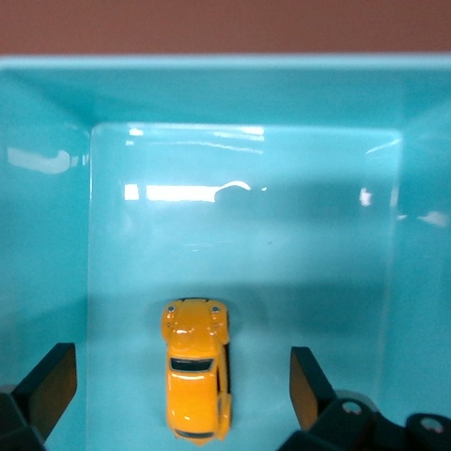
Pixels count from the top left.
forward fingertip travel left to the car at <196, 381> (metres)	0.066
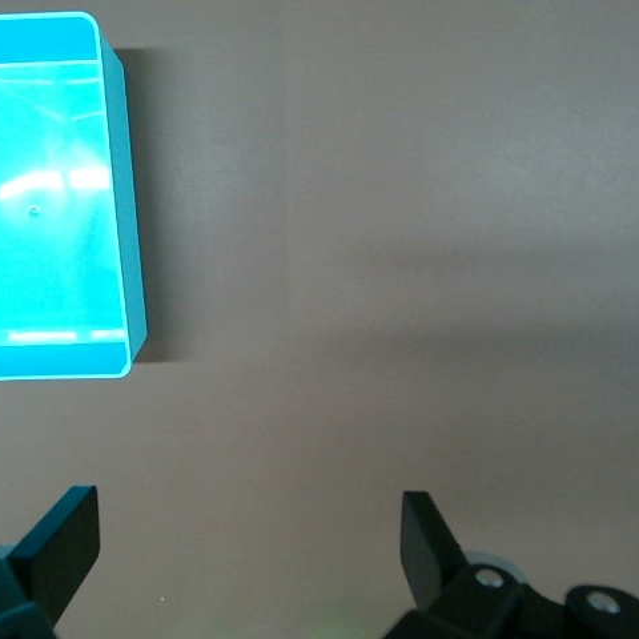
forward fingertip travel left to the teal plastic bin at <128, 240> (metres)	0.375
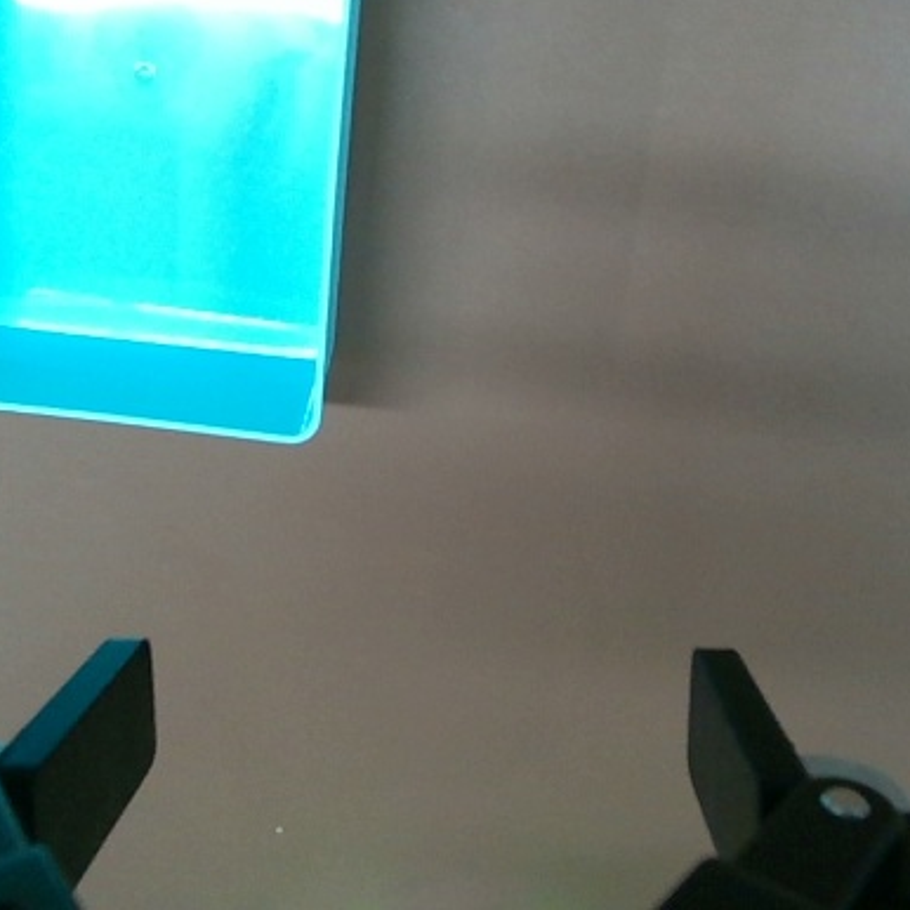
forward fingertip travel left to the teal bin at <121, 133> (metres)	0.346
